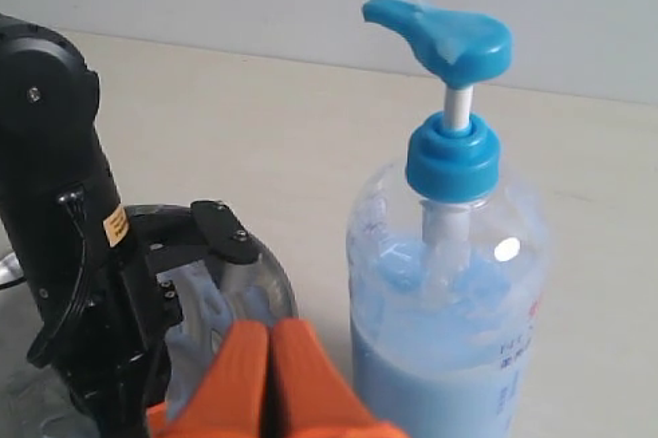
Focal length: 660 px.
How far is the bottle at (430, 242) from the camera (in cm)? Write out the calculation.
Real size ≈ 8.3 cm
Edges: (346, 237), (546, 251)
Size in the image = √((546 - 346)² + (251 - 237)²) = 200 px
Depth = focal length × real size / size in the image = 660 × 8.3 / 200 = 27.4 cm
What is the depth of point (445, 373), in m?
0.289
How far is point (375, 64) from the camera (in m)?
0.688
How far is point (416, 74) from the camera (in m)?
0.675
